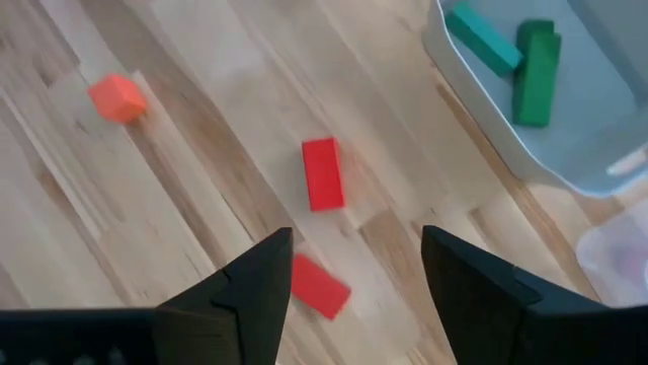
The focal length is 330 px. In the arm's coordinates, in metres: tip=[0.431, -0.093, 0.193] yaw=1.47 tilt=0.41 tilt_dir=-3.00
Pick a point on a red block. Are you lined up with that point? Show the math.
Red block: pixel (320, 290)
Spot straight below the gripper: (364, 212)
Error right in the image ≈ -0.039 m
Error up in the image ≈ -0.069 m
Image right, in the arm's axes = (cos(yaw), sin(yaw)) = (cos(1.47), sin(1.47)) = (0.101, 0.995)
Image up, in the arm's axes = (-sin(yaw), cos(yaw)) = (-0.995, 0.101)
Move = error right * image right + error up * image up = -0.039 * (0.101, 0.995) + (-0.069) * (-0.995, 0.101) = (0.065, -0.046) m
Goal = tip + move = (0.431, -0.093) + (0.065, -0.046) = (0.496, -0.139) m
Length of the move = sqrt(0.065^2 + (-0.046)^2) = 0.080 m
Lined up (within 0.02 m)? 0.080 >= 0.02, so no
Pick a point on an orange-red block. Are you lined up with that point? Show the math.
Orange-red block: pixel (115, 94)
Spot straight below the gripper: (364, 212)
Error right in the image ≈ -0.223 m
Error up in the image ≈ 0.105 m
Image right, in the arm's axes = (cos(yaw), sin(yaw)) = (cos(1.47), sin(1.47)) = (0.101, 0.995)
Image up, in the arm's axes = (-sin(yaw), cos(yaw)) = (-0.995, 0.101)
Move = error right * image right + error up * image up = -0.223 * (0.101, 0.995) + 0.105 * (-0.995, 0.101) = (-0.127, -0.211) m
Goal = tip + move = (0.431, -0.093) + (-0.127, -0.211) = (0.304, -0.304) m
Length of the move = sqrt((-0.127)^2 + (-0.211)^2) = 0.246 m
Lined up (within 0.02 m)? 0.246 >= 0.02, so no
